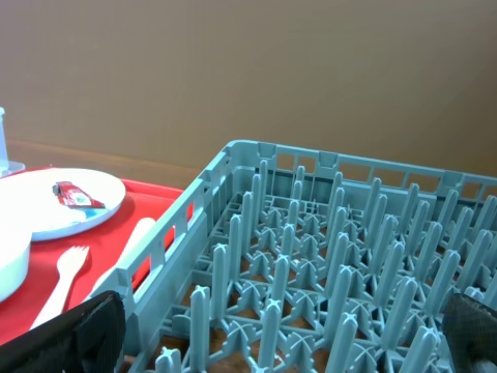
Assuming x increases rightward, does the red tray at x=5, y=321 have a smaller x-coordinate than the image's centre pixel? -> yes
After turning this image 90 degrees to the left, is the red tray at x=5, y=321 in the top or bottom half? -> bottom
